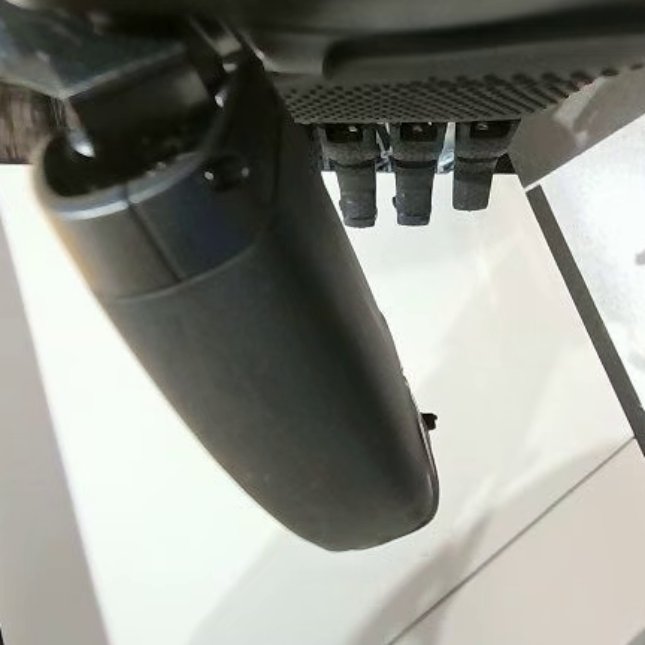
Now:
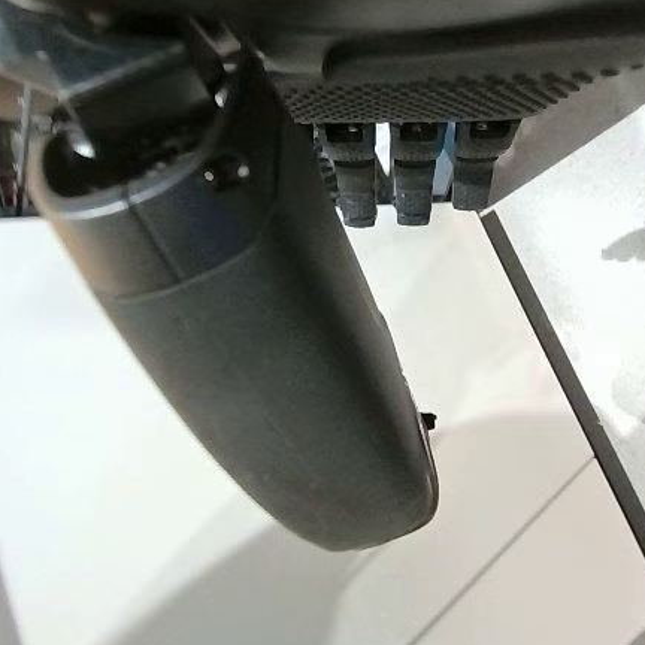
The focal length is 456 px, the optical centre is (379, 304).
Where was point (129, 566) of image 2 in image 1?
[182, 495]
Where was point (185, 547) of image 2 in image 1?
[233, 483]
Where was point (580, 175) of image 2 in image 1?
[633, 148]
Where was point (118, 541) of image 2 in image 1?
[173, 471]
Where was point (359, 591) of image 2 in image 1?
[393, 542]
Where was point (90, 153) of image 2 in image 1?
on the gripper
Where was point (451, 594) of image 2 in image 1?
[482, 556]
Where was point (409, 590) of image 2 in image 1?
[442, 547]
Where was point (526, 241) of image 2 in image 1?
[572, 217]
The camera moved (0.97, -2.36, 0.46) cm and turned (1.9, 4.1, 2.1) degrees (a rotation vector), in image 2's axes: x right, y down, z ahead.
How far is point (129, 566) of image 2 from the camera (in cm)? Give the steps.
Same point in image 1: (182, 495)
Lens distortion: small
Without the rotation = (182, 495) rotated by (-1.9, -4.1, -2.1) degrees = (146, 528)
Disparity in y = 528 - 566 = -38 px
Pixels from centre = 528 - 304 = 224 px
Depth = (focal length · move down - pixels from centre · move ahead) / disparity = (456 · (-2.36) - 224 · 0.46) / (-38) = (-1076.16 - 103.04) / (-38) = -1179.2 / (-38) = 31.0 cm
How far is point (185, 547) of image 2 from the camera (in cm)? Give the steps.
Same point in image 1: (233, 483)
Lens distortion: small
Without the rotation = (233, 483) rotated by (-1.9, -4.1, -2.1) degrees = (201, 512)
Disparity in y = 512 - 547 = -35 px
Pixels from centre = 512 - 304 = 208 px
Depth = (focal length · move down - pixels from centre · move ahead) / disparity = (456 · (-2.36) - 208 · 0.46) / (-35) = (-1076.16 - 95.68) / (-35) = -1171.84 / (-35) = 33.5 cm
